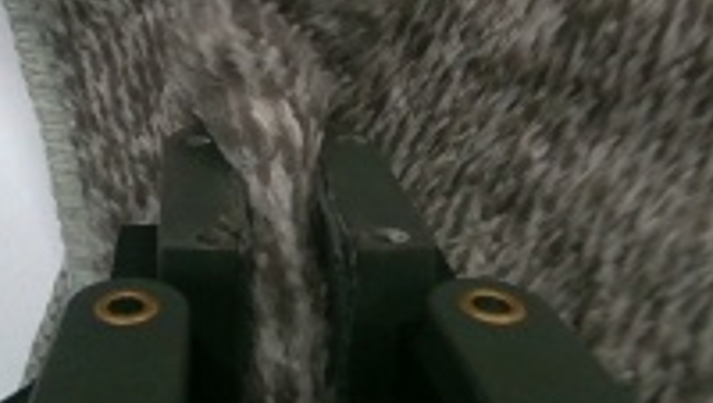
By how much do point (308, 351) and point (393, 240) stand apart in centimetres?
1.7

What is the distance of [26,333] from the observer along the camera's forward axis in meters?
0.13

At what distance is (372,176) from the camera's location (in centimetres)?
8.9

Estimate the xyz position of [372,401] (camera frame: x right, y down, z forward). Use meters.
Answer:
(0.001, 0.020, 0.082)

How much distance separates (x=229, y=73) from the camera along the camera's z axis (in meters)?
0.10

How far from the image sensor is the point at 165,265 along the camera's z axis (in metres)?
0.08

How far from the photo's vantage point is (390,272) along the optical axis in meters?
0.08

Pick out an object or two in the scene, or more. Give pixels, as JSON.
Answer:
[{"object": "limp cloth", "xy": [586, 16]}]

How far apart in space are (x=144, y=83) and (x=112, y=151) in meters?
0.01

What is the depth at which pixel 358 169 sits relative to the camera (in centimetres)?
9.1

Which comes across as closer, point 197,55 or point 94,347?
point 94,347

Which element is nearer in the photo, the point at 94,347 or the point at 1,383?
the point at 94,347

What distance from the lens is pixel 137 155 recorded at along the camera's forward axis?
117 mm

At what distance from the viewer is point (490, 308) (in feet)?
0.26

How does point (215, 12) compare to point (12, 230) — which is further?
point (12, 230)

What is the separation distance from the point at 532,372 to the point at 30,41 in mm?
104

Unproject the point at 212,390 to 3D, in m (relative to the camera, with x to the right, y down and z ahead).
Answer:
(-0.015, 0.020, 0.081)
